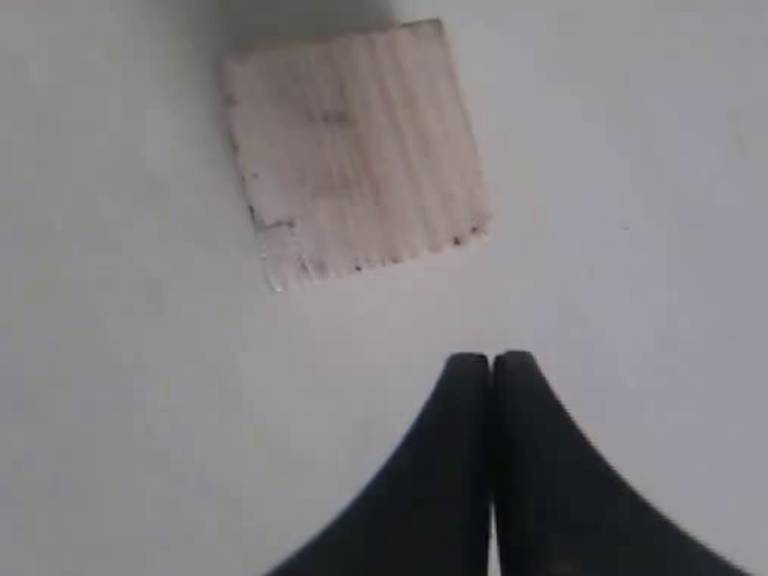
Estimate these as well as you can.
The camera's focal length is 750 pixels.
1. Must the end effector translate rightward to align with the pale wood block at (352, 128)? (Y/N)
N
